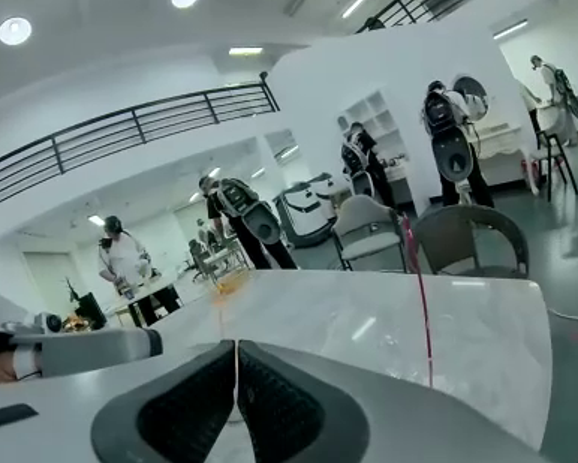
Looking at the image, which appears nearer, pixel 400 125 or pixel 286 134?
pixel 400 125

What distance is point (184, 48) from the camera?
3909 millimetres

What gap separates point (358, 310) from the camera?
1.702ft

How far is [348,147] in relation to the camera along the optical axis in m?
3.167

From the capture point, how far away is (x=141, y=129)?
3264 mm

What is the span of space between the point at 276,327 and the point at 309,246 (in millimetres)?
3509

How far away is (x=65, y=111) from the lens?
2.547 meters

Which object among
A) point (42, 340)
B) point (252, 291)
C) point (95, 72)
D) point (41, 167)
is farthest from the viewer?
point (95, 72)

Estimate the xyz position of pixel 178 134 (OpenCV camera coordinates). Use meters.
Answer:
(-1.917, -1.787, 3.547)

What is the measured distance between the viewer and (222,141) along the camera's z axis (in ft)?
13.145

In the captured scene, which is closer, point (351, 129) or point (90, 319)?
point (351, 129)

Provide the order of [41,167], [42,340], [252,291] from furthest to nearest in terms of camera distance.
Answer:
[41,167], [252,291], [42,340]

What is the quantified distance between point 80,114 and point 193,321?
458.2 centimetres

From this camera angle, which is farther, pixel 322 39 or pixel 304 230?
pixel 322 39

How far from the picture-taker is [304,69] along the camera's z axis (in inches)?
153.90

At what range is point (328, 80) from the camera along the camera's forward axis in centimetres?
368.0

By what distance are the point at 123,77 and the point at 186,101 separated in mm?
1437

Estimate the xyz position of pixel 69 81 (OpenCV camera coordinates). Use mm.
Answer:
(-4005, -2981, 2555)

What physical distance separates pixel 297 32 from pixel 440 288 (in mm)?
8307

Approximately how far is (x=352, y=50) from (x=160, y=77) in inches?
146.08

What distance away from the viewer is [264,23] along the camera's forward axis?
509.4 cm

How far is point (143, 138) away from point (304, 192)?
118.94 inches

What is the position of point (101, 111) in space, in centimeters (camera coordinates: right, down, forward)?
(-332.2, -227.2, 293.6)
